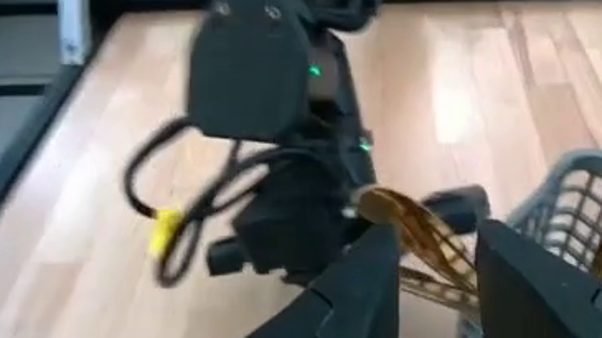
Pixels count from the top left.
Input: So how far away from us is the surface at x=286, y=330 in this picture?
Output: about 0.065 meters
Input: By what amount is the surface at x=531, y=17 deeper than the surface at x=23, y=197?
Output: about 0.080 meters
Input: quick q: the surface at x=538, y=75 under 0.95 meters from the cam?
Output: yes
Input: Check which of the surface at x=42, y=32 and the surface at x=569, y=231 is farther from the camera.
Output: the surface at x=42, y=32
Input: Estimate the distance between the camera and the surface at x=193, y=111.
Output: about 0.256 meters
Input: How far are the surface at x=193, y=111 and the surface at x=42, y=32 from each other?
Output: about 0.559 meters
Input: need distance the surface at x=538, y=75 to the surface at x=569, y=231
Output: about 0.307 meters
